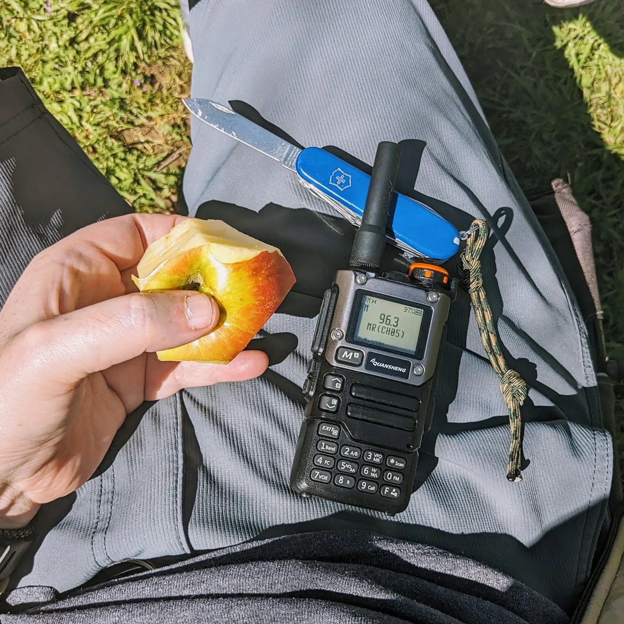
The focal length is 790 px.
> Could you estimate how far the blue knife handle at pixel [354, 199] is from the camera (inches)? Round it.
approx. 16 in
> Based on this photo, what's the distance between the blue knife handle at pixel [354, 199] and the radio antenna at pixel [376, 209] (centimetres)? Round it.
approx. 2 cm
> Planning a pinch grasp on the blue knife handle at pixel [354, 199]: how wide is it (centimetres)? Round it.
approx. 2 cm
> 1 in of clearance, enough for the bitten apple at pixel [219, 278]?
no
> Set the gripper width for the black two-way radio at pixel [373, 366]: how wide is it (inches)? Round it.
approx. 2 in
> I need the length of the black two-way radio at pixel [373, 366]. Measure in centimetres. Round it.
approx. 17 cm
